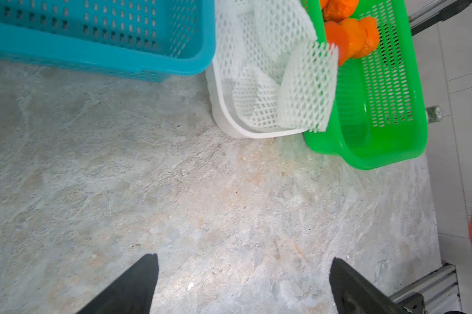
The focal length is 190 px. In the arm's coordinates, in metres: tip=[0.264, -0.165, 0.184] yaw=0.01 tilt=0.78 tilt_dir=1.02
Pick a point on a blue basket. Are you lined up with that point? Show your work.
Blue basket: pixel (129, 24)
Where the gripper would land if it went straight down: (184, 215)
Offset right in the image ≈ -0.079 m
Offset up in the image ≈ 0.221 m
Image right, in the arm's axes = (cos(yaw), sin(yaw)) = (cos(0.01), sin(0.01)) = (1.000, 0.010)
Image up, in the arm's axes = (-sin(yaw), cos(yaw)) = (-0.010, 1.000)
Move = offset right * image right + offset up * image up = -0.079 * (1.000, 0.010) + 0.221 * (-0.010, 1.000) = (-0.081, 0.220) m
Target = tip + move = (0.264, -0.165) + (-0.081, 0.220) = (0.183, 0.055) m
Length of the move = sqrt((-0.081)^2 + 0.220^2) = 0.234 m
Lined up (within 0.02 m)? 0.234 >= 0.02, so no
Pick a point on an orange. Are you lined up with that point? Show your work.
Orange: pixel (350, 24)
Where the gripper would land if it went straight down: (184, 215)
Offset right in the image ≈ 0.268 m
Offset up in the image ≈ 0.309 m
Image right, in the arm's axes = (cos(yaw), sin(yaw)) = (cos(0.01), sin(0.01)) = (1.000, 0.010)
Image up, in the arm's axes = (-sin(yaw), cos(yaw)) = (-0.010, 1.000)
Move = offset right * image right + offset up * image up = 0.268 * (1.000, 0.010) + 0.309 * (-0.010, 1.000) = (0.265, 0.312) m
Target = tip + move = (0.264, -0.165) + (0.265, 0.312) = (0.529, 0.147) m
Length of the move = sqrt(0.265^2 + 0.312^2) = 0.409 m
Lined up (within 0.02 m)? 0.409 >= 0.02, so no
